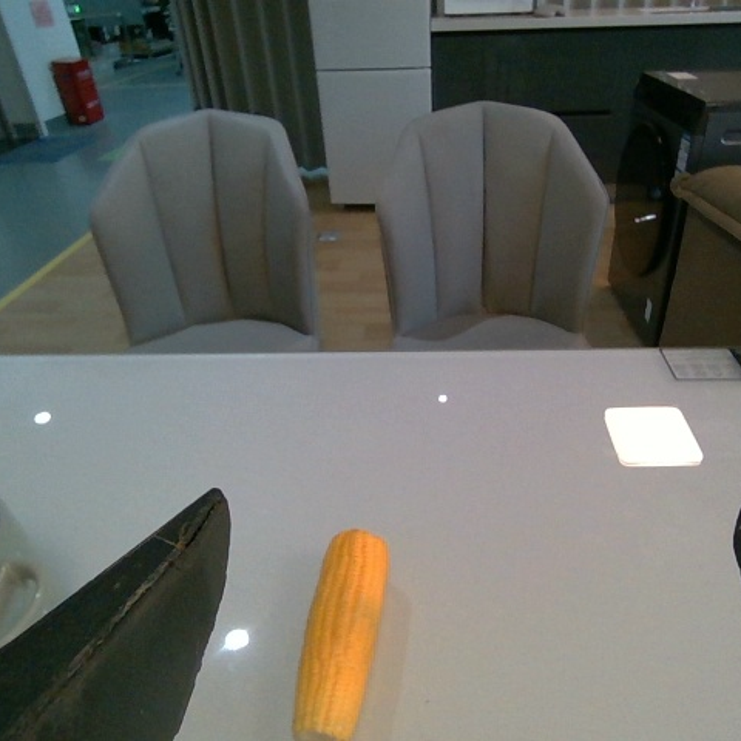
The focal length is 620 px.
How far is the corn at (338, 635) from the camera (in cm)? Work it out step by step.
Physical size ≈ 4.9 cm
Edges: (306, 629), (376, 644)
Size in pixels = sqrt((376 - 306)^2 + (644 - 629)^2) = 72 px
Depth = focal length * physical size / size in pixels = 620 * 4.9 / 72 = 42.2 cm
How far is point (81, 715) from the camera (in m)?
0.064
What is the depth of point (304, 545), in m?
0.544
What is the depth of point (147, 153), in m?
1.203
